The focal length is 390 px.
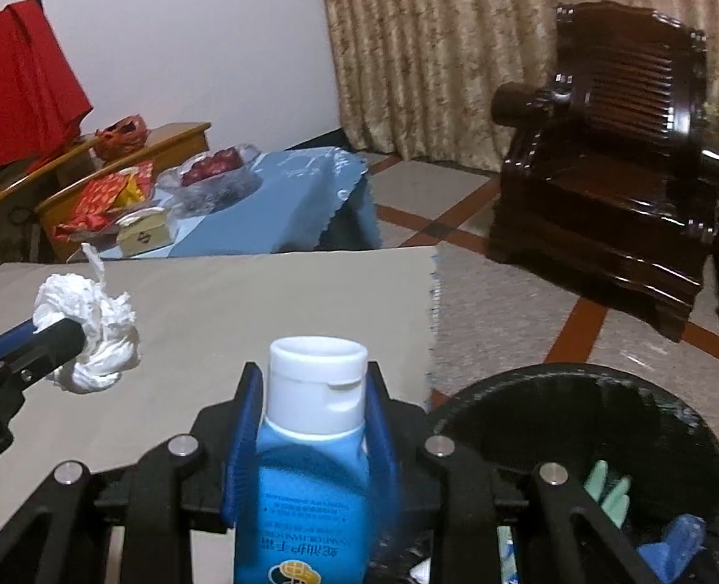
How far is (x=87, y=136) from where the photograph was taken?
49.28 inches

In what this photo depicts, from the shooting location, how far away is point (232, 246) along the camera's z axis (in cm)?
66.8

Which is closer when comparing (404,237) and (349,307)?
(349,307)

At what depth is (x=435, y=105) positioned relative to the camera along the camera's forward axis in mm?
2022

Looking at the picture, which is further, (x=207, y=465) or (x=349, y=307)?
(x=349, y=307)

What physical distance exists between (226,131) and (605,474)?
219.7 cm

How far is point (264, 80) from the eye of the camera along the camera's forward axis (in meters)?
1.976

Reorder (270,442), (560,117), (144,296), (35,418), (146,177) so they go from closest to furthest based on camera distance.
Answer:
(270,442)
(35,418)
(144,296)
(146,177)
(560,117)

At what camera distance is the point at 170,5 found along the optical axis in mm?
1370

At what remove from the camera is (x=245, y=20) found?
172.0cm

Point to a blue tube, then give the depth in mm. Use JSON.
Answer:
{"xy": [304, 522], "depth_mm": 89}

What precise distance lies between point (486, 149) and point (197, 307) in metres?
1.939

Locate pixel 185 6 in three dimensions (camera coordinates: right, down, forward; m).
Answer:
(-0.850, -1.489, 1.432)

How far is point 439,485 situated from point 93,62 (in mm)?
2009

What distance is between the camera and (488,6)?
4.845 feet

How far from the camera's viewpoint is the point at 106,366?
0.157 metres

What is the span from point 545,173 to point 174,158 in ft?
4.554

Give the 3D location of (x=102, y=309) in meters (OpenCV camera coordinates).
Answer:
(-0.121, 0.009, 0.153)
